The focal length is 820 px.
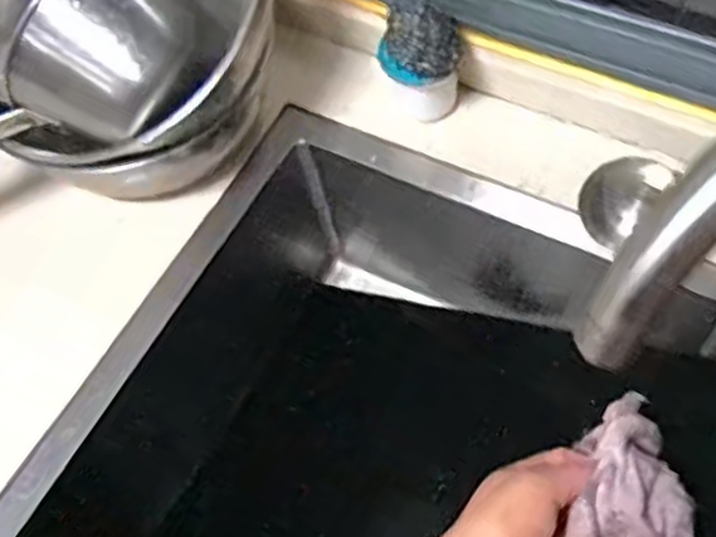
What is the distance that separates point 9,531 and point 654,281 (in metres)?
0.457

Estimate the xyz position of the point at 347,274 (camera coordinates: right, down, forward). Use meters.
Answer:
(-0.007, 0.006, 0.817)

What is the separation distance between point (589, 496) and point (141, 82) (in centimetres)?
36.8

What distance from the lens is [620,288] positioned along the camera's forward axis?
0.257m

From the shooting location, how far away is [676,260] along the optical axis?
0.242m

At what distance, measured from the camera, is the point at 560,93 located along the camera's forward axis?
619 mm

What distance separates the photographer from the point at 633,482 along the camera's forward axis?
435 mm

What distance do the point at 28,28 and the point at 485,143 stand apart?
336mm

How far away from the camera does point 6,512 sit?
547mm

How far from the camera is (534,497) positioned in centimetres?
41.3

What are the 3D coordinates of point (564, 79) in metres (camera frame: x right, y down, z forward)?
(0.159, -0.144, 0.615)

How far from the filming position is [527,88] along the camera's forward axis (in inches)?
24.55

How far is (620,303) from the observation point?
26.1cm

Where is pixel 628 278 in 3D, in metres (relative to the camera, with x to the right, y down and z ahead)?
(0.086, 0.003, 0.253)

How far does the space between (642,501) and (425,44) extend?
1.084 ft

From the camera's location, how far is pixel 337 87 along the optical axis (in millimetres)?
691

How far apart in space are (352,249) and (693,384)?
386mm

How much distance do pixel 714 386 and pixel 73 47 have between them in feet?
1.518
